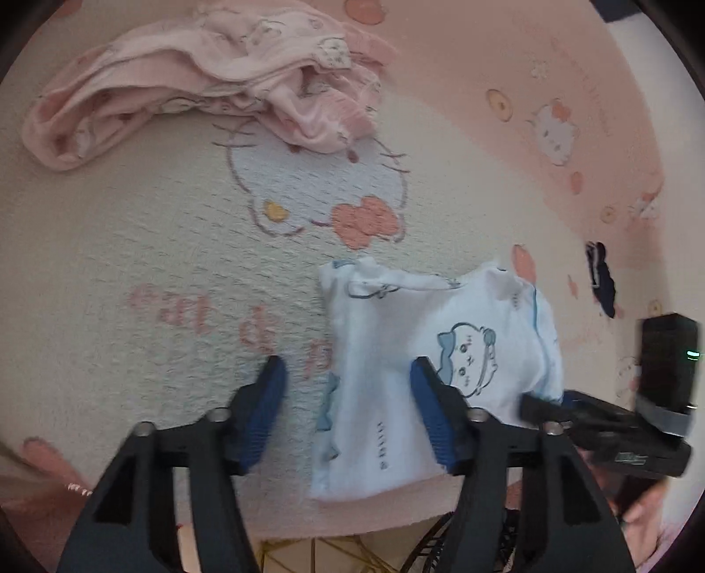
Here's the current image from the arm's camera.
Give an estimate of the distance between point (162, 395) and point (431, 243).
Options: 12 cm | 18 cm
18 cm
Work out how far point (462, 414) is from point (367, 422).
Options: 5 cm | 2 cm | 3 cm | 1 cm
5 cm
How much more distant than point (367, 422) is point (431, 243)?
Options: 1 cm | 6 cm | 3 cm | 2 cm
6 cm
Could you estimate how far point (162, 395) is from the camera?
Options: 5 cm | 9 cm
9 cm
